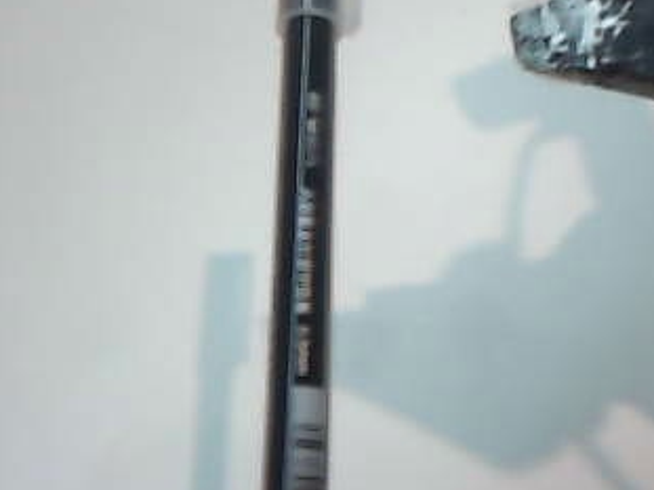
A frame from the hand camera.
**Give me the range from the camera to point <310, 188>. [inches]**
Depth: 4.8 inches.

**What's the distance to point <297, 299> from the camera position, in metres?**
Looks like 0.116 metres.

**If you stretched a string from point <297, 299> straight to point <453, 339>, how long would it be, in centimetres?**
About 15.8 centimetres apart.

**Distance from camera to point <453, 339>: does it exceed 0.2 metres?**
Yes.

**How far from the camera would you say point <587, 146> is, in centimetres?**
30.5 centimetres from the camera.

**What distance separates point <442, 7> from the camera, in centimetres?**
About 34.4 centimetres from the camera.

